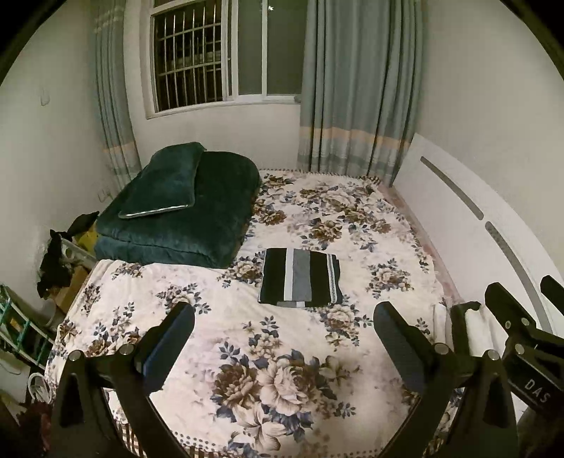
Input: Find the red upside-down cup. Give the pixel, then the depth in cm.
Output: no red upside-down cup in this image
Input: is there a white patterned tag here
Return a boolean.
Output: false
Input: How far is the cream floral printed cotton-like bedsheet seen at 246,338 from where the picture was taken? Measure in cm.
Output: approximately 62.3 centimetres
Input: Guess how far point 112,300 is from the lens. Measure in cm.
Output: approximately 66.9 centimetres
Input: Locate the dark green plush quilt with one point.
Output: 183,226
